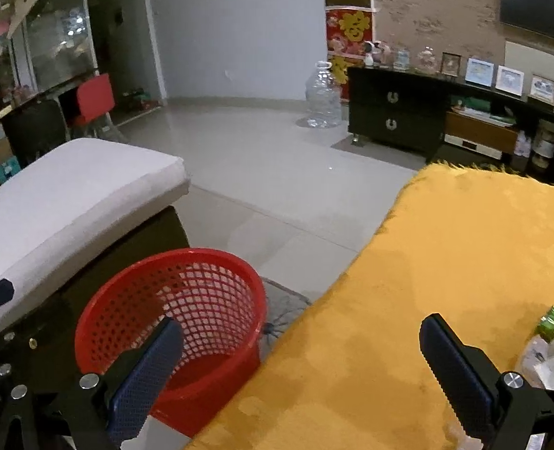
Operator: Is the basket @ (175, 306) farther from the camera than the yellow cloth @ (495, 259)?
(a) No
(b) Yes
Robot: (b)
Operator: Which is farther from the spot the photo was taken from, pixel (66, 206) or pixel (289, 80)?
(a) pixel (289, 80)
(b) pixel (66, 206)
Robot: (a)
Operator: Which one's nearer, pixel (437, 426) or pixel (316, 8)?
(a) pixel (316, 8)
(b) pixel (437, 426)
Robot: (b)
